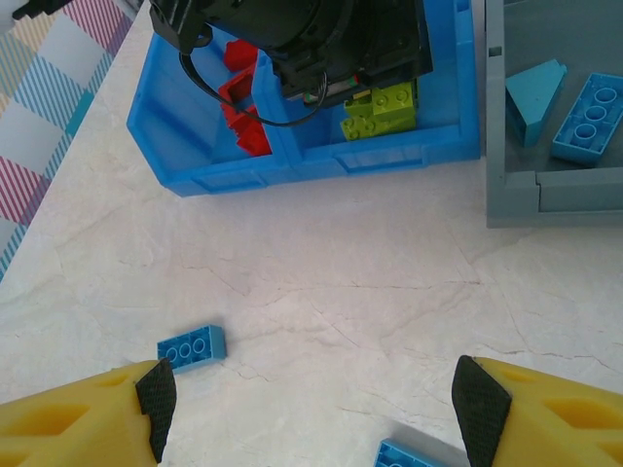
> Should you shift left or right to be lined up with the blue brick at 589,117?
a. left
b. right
b
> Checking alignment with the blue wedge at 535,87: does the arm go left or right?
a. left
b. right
b
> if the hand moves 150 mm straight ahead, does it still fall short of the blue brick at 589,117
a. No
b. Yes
b
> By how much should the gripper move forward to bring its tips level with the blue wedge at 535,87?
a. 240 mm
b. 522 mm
a
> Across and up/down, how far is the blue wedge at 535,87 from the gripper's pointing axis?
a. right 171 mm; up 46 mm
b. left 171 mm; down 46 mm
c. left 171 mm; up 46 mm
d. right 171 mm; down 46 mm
a
